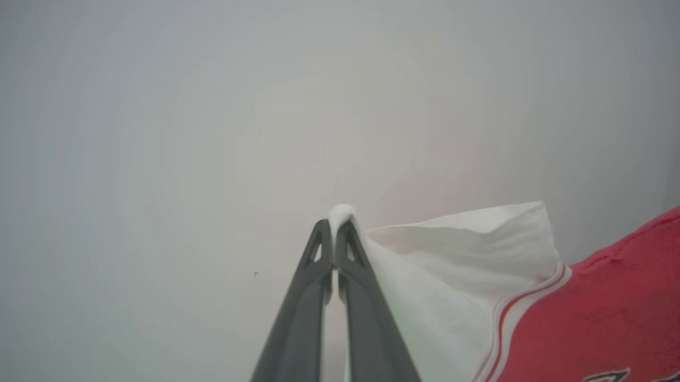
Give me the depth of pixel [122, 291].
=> 12.0 inches.
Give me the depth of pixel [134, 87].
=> 11.1 inches.
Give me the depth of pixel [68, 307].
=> 12.0 inches.
